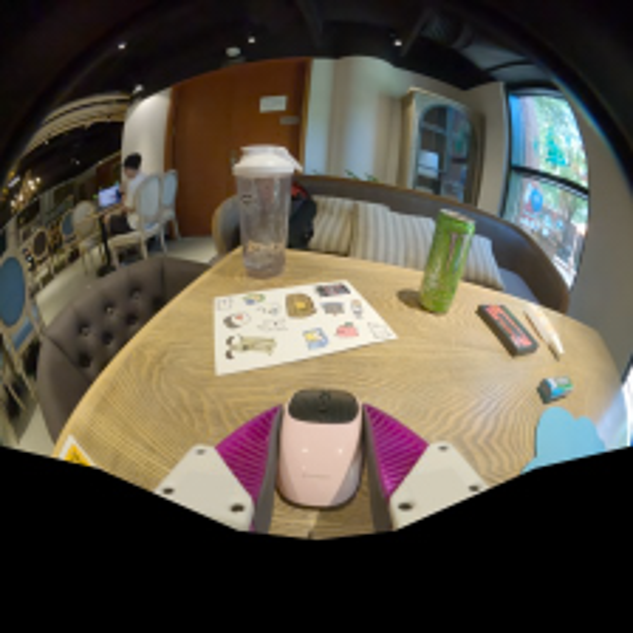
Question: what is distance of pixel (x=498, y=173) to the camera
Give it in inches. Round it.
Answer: 59 inches.

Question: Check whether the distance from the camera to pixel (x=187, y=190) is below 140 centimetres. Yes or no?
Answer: No.

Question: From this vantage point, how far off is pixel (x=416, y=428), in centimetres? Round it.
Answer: 19 centimetres.

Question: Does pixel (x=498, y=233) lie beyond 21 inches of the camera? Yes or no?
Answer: Yes.

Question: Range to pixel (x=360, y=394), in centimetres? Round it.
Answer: 23 centimetres.

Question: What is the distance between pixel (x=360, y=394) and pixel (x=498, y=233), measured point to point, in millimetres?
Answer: 1431 millimetres.

